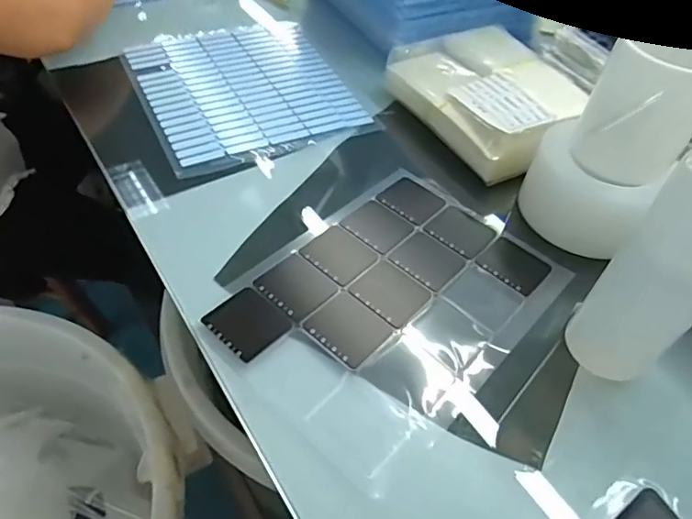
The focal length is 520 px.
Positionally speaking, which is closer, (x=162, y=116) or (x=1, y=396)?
(x=162, y=116)

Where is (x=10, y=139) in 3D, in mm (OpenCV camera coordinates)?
(-530, -189, 825)

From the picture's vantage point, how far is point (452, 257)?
18.62 inches

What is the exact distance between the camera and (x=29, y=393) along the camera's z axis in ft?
2.245

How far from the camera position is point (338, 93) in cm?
63.4

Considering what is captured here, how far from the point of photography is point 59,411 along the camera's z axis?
2.292 feet

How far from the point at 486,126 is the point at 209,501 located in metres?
0.477

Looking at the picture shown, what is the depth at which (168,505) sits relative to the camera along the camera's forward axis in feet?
1.657

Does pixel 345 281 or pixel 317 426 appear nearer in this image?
pixel 317 426

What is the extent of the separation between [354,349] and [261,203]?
0.186 metres

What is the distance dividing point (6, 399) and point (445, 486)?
617 millimetres

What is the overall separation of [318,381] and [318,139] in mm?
291

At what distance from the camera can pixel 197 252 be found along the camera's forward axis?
1.509 ft

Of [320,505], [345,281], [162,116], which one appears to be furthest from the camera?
[162,116]

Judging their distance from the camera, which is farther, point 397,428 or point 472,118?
point 472,118

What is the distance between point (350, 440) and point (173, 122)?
1.303 ft

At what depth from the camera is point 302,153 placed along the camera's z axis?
0.555 m

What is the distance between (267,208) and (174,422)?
0.267m

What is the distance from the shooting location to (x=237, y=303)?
42.0cm

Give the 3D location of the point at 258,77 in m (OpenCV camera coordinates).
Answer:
(-0.108, -0.225, 0.645)

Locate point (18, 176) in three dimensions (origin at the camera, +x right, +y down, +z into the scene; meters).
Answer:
(-0.496, -0.126, 0.791)

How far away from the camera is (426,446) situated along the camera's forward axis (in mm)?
354

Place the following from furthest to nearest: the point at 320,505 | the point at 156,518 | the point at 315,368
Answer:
the point at 156,518 > the point at 315,368 > the point at 320,505
